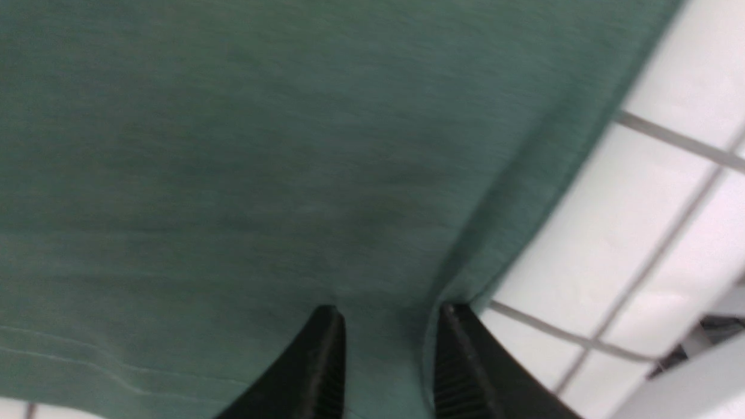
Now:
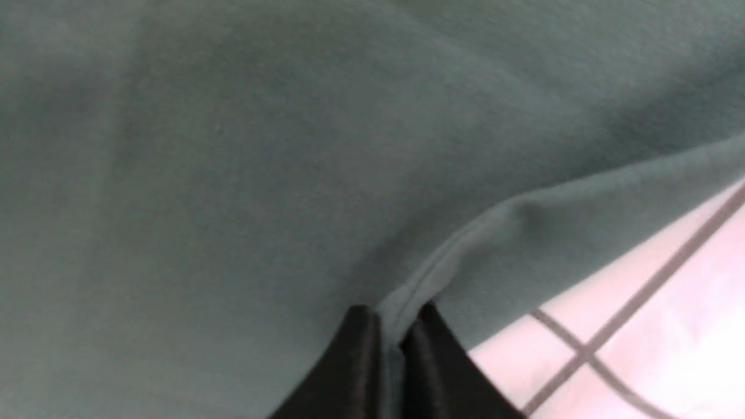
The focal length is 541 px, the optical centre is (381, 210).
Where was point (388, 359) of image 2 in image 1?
moved
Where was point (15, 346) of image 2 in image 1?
out of view
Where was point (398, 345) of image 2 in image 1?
moved
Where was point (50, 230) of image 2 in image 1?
out of view
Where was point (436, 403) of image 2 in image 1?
on the gripper
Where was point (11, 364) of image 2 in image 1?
out of view
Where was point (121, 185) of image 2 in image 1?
out of view
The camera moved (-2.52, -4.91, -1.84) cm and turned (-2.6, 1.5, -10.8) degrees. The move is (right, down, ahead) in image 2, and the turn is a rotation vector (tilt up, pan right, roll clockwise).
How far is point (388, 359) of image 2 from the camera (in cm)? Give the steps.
Same point in image 1: it moved, so can't triangulate
Depth by eye ≈ 10.5 cm
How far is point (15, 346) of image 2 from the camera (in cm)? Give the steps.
Same point in image 1: out of view, so can't triangulate
Depth by eye ≈ 12.0 cm
